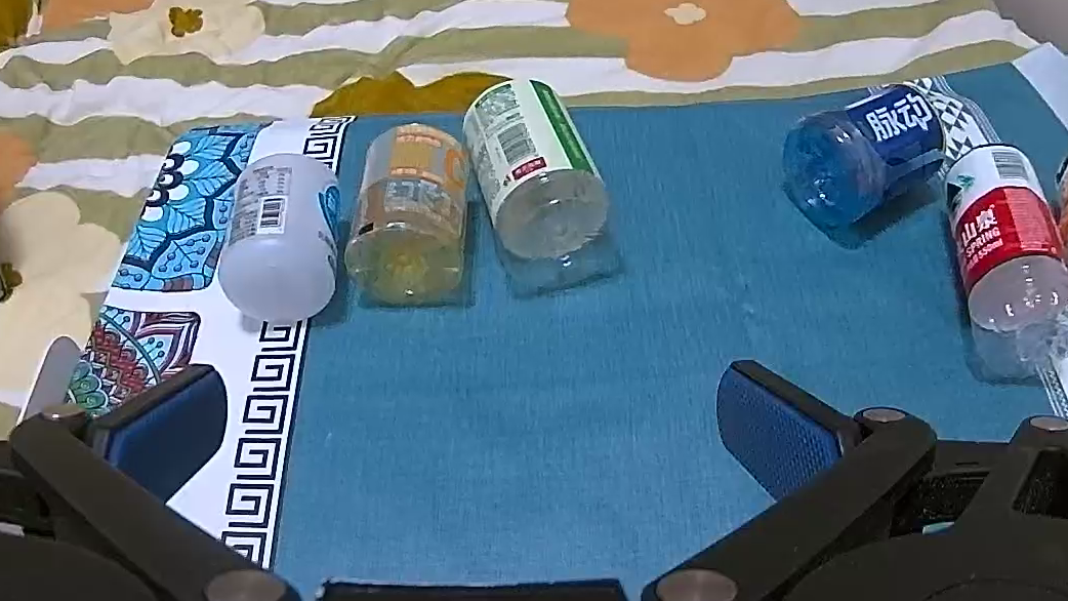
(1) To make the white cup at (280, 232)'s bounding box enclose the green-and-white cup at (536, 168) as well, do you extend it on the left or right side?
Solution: right
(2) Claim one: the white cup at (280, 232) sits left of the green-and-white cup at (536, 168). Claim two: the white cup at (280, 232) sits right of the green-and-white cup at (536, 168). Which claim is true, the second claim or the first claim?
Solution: the first claim
